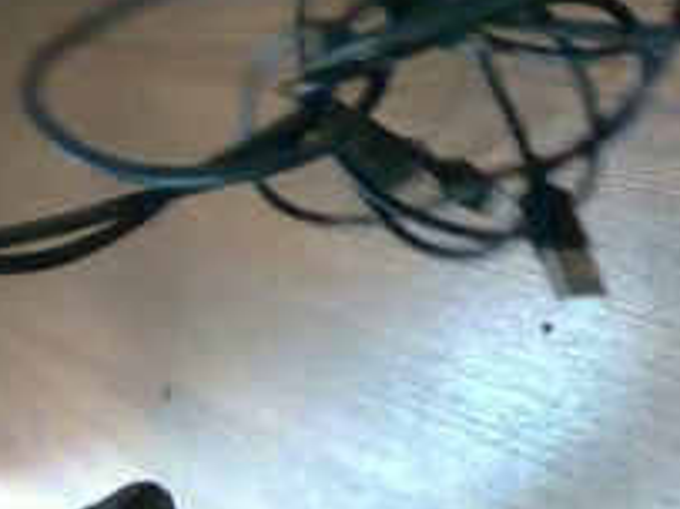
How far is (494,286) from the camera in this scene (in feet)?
1.335

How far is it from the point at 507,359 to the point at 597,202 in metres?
0.082

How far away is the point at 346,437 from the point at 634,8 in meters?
0.260

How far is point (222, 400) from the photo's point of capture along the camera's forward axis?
60.6 cm

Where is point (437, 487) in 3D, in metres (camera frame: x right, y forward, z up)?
(0.042, 0.463, -0.096)

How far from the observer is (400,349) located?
0.464 metres

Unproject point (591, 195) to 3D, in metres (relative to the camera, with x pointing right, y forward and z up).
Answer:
(0.084, 0.356, 0.019)

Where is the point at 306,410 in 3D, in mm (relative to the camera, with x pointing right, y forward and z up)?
(-12, 536, -72)

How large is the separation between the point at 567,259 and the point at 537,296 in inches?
0.90

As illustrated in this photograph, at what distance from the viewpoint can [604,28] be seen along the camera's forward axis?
1.070ft

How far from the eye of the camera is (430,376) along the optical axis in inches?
17.72

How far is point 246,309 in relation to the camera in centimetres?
56.7

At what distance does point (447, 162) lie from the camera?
40.9cm

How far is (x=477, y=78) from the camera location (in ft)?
1.285

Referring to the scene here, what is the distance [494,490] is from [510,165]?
0.131m

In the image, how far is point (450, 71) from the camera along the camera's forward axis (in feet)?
1.324

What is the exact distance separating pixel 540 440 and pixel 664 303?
8.7 cm
